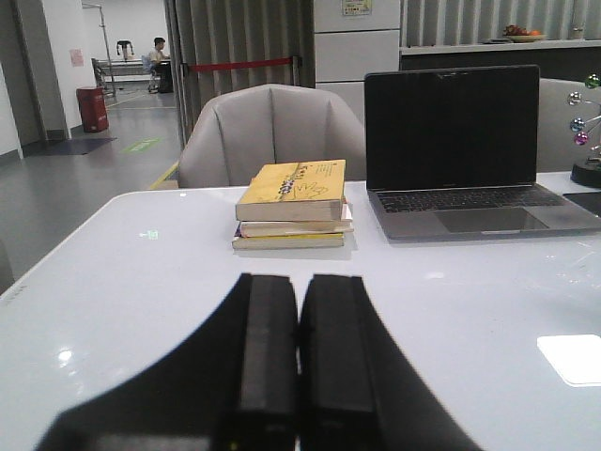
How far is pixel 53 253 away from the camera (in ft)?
2.120

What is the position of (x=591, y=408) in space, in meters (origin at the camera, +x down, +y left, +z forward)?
(0.151, -0.215, 0.343)

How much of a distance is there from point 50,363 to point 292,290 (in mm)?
402

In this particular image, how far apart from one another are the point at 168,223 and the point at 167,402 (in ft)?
2.292

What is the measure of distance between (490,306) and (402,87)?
440 millimetres

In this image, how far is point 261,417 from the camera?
0.236 feet

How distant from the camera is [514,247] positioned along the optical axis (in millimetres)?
600

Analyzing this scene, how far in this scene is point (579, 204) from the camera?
2.428 ft

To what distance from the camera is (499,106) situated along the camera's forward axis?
2.622 ft

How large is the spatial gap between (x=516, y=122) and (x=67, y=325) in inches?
29.34

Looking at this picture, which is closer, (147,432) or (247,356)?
(147,432)

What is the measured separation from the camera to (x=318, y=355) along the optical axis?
0.084 metres

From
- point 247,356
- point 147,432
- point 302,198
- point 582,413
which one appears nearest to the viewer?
point 147,432

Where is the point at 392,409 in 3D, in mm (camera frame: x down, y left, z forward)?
(32, -14, 72)

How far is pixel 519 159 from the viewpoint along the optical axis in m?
0.816

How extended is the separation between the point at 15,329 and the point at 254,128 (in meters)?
0.768

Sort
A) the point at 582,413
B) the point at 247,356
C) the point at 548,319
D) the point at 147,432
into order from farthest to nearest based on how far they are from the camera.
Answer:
the point at 548,319, the point at 582,413, the point at 247,356, the point at 147,432

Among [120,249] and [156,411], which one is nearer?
[156,411]

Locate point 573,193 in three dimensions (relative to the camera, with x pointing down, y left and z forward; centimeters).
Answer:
(-1.9, -46.3, 79.1)

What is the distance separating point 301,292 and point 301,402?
17.62 inches

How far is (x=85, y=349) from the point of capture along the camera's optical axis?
0.438 m

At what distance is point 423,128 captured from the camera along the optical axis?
2.638ft

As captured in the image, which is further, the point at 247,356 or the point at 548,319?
the point at 548,319
